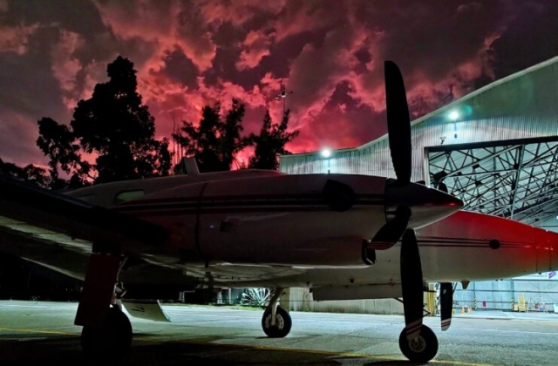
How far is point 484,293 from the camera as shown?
120 ft

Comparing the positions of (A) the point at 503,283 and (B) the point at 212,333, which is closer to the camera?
(B) the point at 212,333

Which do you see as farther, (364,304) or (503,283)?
(503,283)

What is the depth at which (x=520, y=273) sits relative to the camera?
323 inches

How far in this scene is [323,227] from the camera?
6570 mm

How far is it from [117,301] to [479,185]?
949 inches

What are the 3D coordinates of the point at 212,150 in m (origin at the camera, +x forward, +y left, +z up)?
(43.66, 6.20, 3.04)

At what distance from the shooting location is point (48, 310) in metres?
19.9

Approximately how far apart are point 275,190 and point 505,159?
2239cm

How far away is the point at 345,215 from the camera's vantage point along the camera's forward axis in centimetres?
653

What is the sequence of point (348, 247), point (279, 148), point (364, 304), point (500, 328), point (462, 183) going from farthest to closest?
point (279, 148), point (462, 183), point (364, 304), point (500, 328), point (348, 247)

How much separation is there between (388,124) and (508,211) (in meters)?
37.5

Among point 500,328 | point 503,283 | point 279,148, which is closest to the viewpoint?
point 500,328

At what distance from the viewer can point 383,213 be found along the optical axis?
6.44 meters

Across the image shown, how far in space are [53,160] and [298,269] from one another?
3045 centimetres

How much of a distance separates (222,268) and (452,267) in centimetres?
396

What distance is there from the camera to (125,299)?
9289 millimetres

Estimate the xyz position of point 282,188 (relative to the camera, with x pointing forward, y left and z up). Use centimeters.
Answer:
(683, -4, -8)

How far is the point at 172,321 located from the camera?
50.5 feet

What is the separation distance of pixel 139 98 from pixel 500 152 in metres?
26.4

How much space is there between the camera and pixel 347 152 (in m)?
24.2

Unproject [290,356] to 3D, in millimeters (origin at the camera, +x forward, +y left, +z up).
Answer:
(7695, -193, -2851)

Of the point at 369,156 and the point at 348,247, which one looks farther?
the point at 369,156
